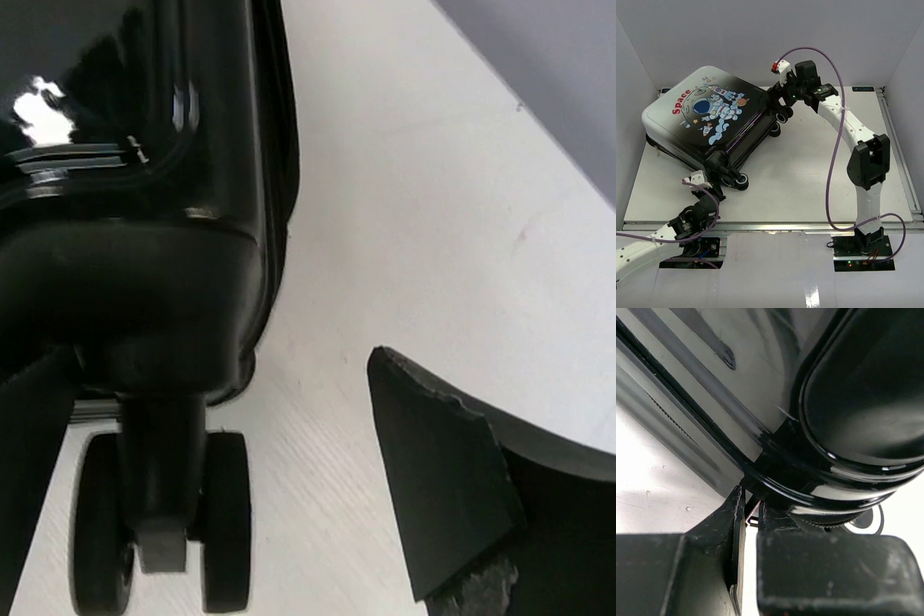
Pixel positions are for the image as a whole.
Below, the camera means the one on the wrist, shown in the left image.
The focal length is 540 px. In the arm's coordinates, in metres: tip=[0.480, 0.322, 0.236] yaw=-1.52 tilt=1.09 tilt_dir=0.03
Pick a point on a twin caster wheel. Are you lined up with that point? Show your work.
Twin caster wheel: at (162, 520)
Spot straight below the gripper: (221, 355)
Gap right in the image ≈ -0.014 m
Gap up in the image ≈ -0.042 m
Image right, in the arm's axes = (cos(yaw), sin(yaw)) = (cos(-1.52), sin(-1.52)) = (0.051, -0.999)
Image up, in the arm's axes = (-sin(yaw), cos(yaw)) = (0.999, 0.051)
Move = gap right × image right + gap up × image up = -0.014 × (0.051, -0.999) + (-0.042) × (0.999, 0.051) = (-0.043, 0.012) m
Goal = tip + move = (0.480, 0.322) + (-0.043, 0.012) = (0.437, 0.334) m
Distance to move = √((-0.043)² + 0.012²) = 0.045 m
Lined up (within 0.02 m)? 0.045 ≥ 0.02, so no
